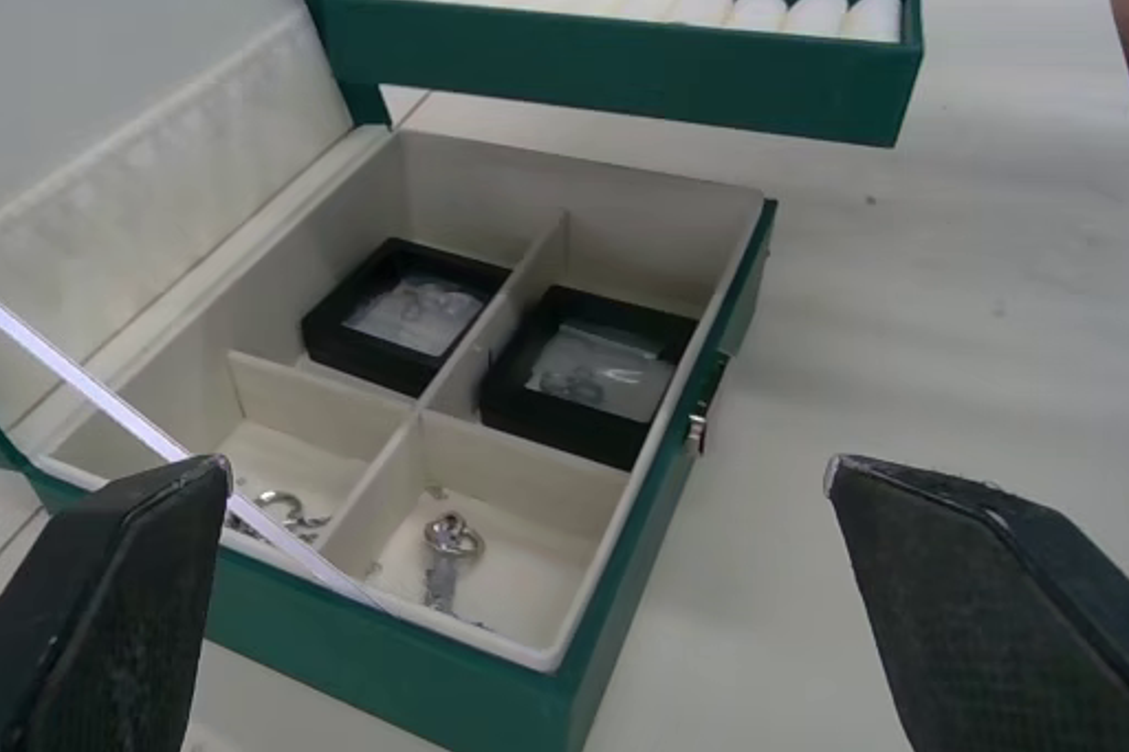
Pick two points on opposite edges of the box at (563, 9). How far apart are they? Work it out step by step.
True size ~ 19.0 cm
Endpoints: (324, 9), (921, 9)
Size in the image = 921 - 324 = 597 px
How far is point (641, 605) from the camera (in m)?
0.268
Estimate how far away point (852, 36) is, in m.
0.244
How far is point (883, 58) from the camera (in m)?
0.234
